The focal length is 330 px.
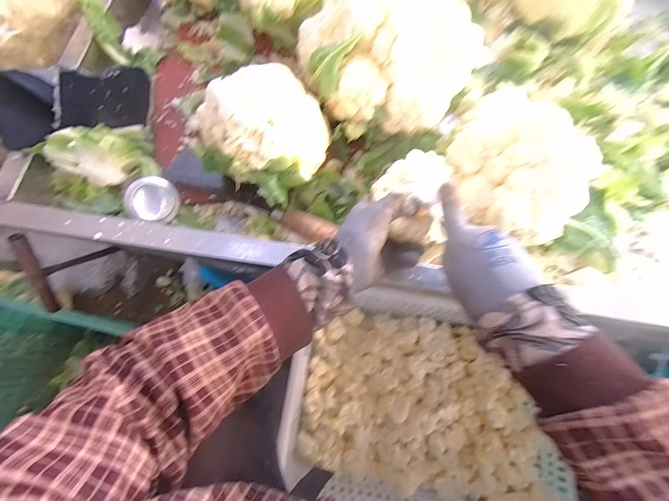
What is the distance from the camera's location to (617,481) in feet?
0.67

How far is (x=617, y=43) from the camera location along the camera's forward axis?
595 millimetres

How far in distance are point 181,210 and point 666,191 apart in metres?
0.74

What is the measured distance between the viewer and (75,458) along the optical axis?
0.21m

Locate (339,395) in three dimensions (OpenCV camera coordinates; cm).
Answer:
(1.0, 29.6, 67.0)

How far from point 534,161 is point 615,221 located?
22.8cm

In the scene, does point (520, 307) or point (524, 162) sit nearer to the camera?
point (520, 307)

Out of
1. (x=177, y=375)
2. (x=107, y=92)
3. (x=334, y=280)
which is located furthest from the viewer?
(x=107, y=92)

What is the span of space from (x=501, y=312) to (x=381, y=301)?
364 millimetres

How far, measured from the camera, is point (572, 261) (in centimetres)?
44.9

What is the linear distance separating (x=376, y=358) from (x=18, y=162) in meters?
0.66

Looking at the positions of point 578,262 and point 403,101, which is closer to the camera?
point 403,101

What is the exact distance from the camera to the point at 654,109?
551 mm

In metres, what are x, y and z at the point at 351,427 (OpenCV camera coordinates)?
(0.034, 0.350, 0.653)

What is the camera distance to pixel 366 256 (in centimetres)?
30.6

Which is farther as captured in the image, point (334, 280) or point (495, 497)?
point (495, 497)

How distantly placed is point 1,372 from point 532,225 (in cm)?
93.2

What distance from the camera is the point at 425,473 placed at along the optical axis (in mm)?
616

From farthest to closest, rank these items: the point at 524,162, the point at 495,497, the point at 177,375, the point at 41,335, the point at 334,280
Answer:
the point at 41,335
the point at 495,497
the point at 524,162
the point at 334,280
the point at 177,375

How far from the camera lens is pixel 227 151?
37.7 centimetres

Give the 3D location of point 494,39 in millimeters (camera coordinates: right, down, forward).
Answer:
(286, -377, 589)

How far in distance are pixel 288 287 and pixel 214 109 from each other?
0.709ft

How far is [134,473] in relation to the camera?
22.2 centimetres
